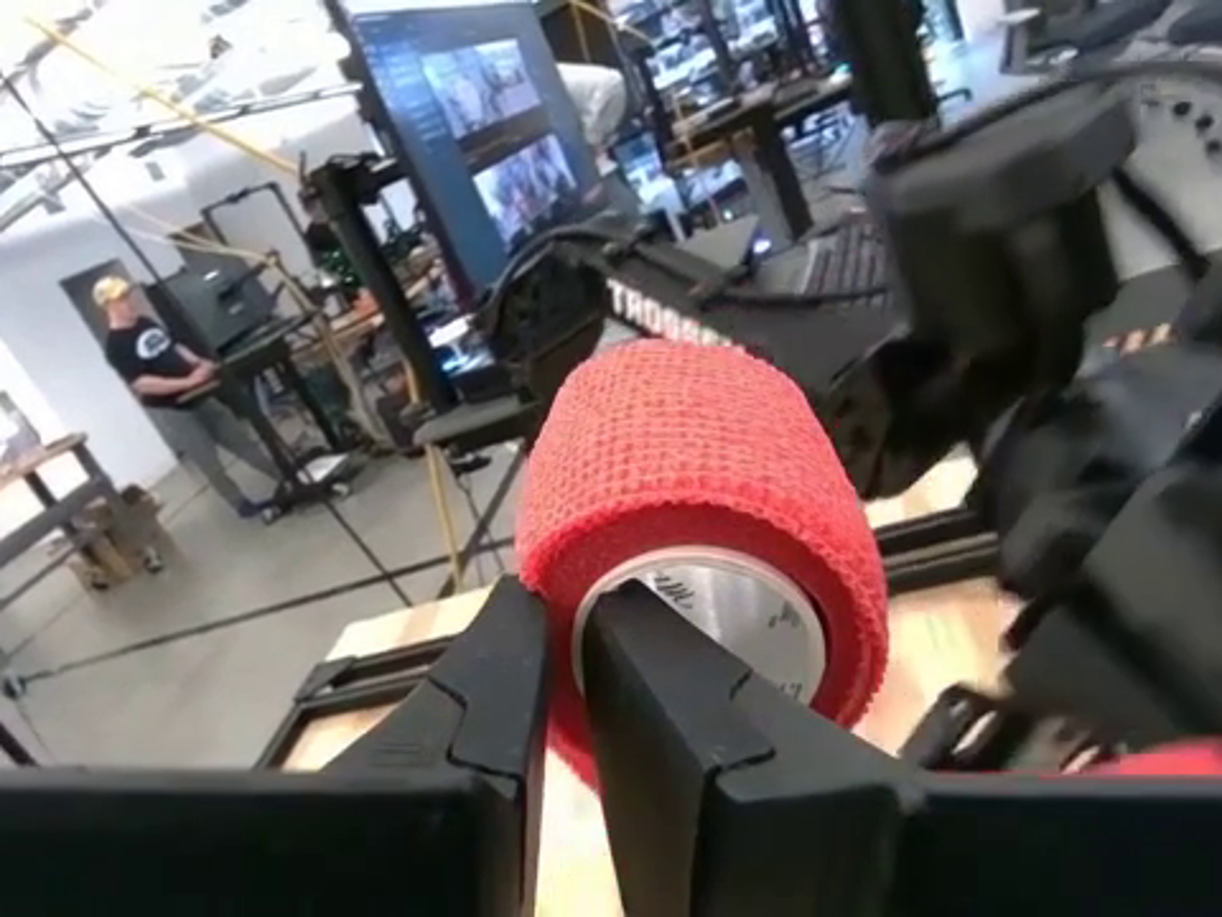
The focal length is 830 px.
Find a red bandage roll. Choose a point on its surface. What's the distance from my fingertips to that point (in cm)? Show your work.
Where the fingertips would meet: at (572, 611), depth ≈ 11.0 cm
Red bandage roll: at (696, 510), depth ≈ 9.3 cm
Forward = object depth - fingertip depth = 9.3 - 11.0 = -1.7 cm
Right of the fingertips ≈ 1.3 cm
Down from the fingertips ≈ -1.4 cm
Distance = √(forward² + right² + down²) = √((-1.7)² + 1.3² + (-1.4)²) = 2.6 cm
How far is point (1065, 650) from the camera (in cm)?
20.9
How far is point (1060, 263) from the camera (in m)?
0.243
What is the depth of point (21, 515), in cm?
432.9
